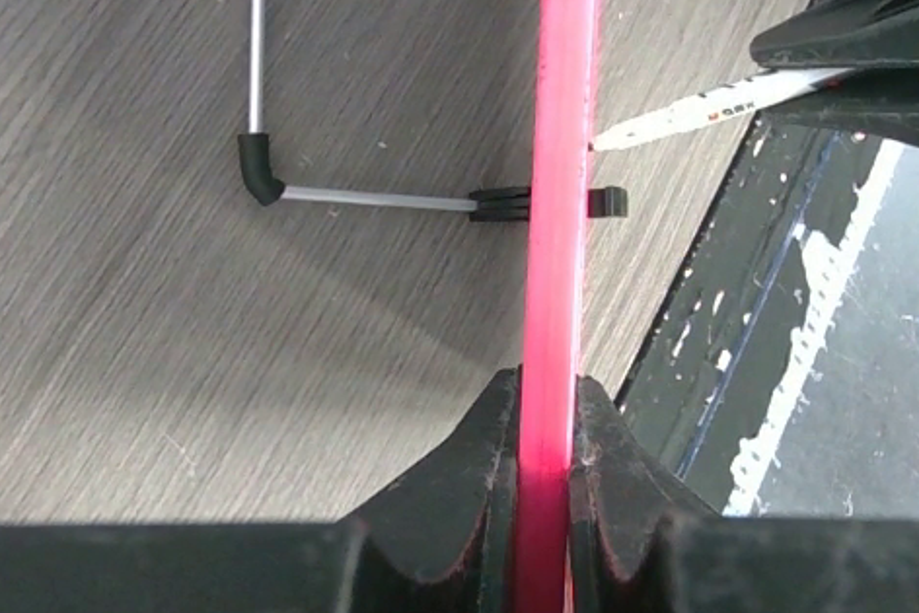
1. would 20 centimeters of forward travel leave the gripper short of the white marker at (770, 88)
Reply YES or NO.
NO
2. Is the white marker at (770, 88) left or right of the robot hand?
That's right.
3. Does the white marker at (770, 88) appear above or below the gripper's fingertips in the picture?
The white marker at (770, 88) appears above the gripper's fingertips in the picture.
